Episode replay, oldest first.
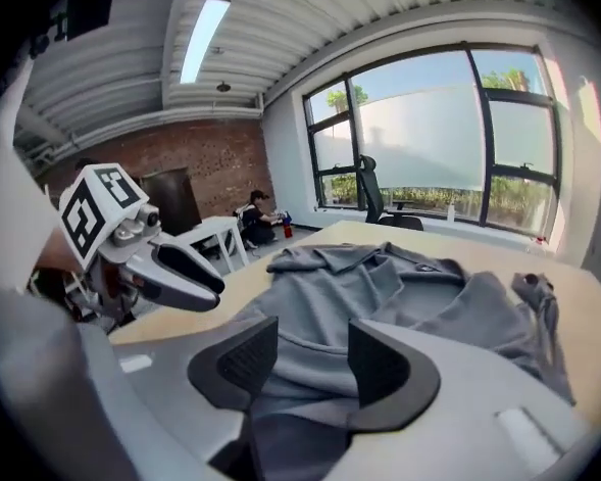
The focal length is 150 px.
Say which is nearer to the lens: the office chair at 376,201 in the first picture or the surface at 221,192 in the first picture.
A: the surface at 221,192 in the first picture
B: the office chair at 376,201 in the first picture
B
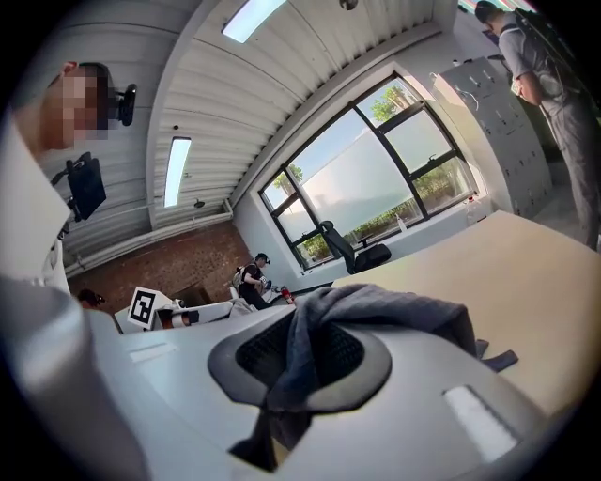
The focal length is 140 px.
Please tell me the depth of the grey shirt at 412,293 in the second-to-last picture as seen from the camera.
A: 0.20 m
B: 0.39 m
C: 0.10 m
A
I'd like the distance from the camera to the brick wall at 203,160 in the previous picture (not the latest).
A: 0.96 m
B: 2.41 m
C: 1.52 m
B
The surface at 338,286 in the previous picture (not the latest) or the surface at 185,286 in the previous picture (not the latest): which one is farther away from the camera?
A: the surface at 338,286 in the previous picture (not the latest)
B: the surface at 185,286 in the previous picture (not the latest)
A
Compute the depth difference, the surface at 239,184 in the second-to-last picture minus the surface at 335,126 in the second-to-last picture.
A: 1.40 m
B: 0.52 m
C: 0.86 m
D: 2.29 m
C
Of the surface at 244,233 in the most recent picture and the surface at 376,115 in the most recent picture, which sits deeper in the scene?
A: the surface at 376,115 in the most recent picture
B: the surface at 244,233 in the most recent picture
B
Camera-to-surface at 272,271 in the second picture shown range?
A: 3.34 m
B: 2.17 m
A
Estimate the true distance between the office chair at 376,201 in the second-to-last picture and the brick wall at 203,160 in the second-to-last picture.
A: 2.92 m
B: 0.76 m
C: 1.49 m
A
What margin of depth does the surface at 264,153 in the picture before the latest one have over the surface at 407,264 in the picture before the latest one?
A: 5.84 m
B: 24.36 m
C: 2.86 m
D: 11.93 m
C
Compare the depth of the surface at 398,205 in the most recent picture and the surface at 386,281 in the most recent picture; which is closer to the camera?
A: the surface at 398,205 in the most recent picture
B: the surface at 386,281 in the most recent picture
B
